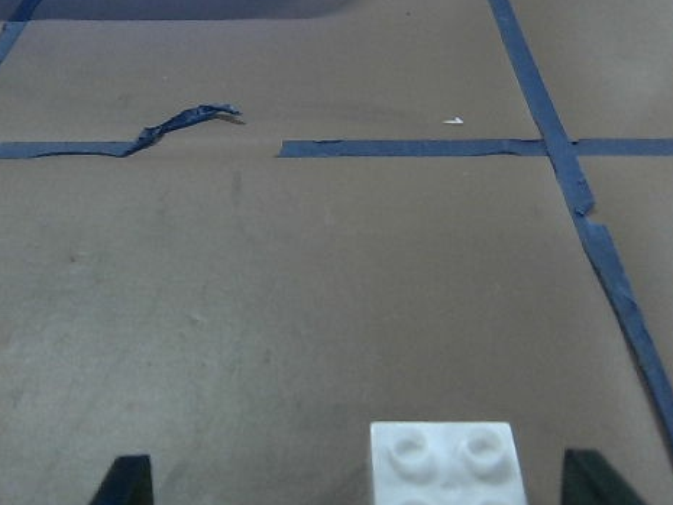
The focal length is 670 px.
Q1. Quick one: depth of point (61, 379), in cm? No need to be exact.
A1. 19 cm

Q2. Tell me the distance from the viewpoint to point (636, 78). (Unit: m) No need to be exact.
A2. 0.30 m

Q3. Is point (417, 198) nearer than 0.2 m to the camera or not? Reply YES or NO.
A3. NO

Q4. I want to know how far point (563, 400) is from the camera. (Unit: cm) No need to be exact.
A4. 19 cm

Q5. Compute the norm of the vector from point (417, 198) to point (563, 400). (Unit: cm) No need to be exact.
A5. 9 cm

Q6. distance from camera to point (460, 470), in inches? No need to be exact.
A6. 6 in

